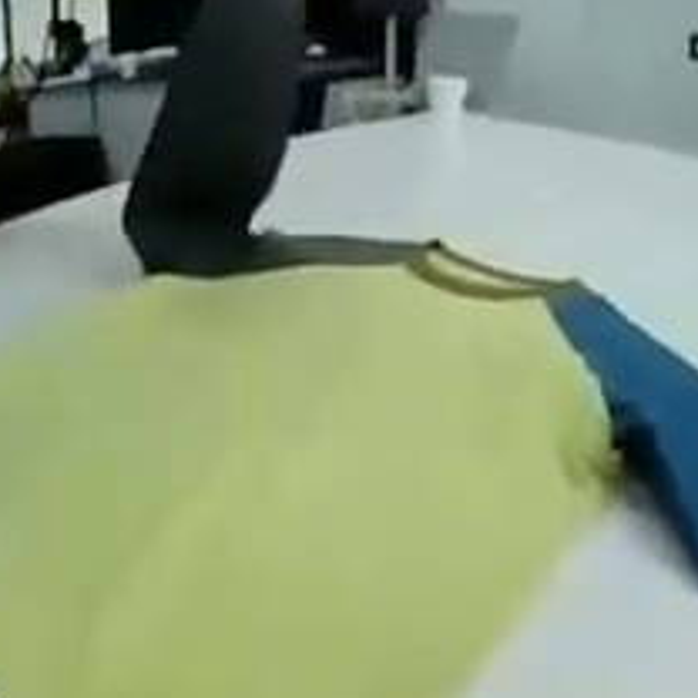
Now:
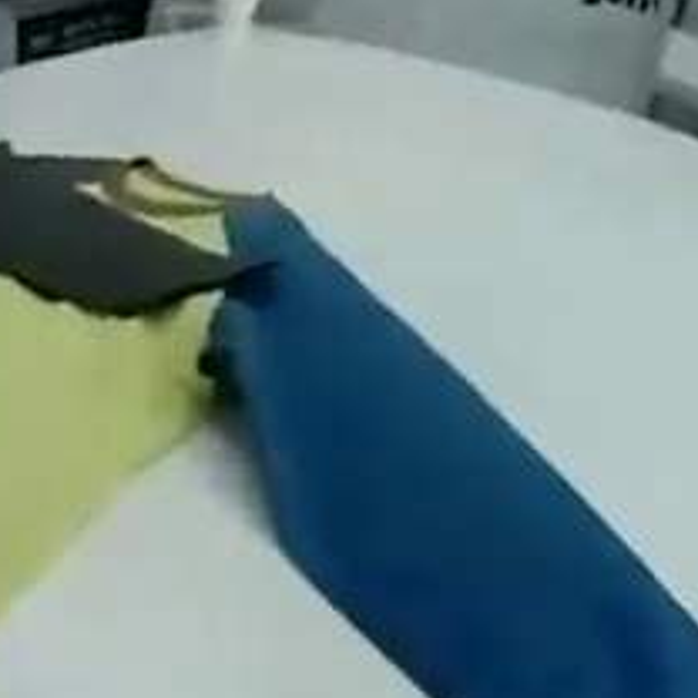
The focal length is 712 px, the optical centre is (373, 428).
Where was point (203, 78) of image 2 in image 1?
[441, 164]
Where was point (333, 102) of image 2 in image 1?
[577, 189]
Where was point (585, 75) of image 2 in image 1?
out of view
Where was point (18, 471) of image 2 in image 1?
[453, 547]
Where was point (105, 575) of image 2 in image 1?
[579, 644]
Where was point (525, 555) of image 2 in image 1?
out of view
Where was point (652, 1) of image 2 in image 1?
out of view
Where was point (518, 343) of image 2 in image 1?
out of view
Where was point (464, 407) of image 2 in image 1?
out of view
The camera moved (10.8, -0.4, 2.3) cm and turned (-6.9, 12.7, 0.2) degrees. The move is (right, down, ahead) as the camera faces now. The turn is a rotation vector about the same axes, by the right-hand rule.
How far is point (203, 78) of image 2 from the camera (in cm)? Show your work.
In image 1: (441, 164)
Lens distortion: too large to triangulate
Estimated depth ≈ 76.6 cm
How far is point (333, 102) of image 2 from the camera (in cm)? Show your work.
In image 1: (577, 189)
Lens distortion: too large to triangulate
Estimated depth ≈ 72.3 cm
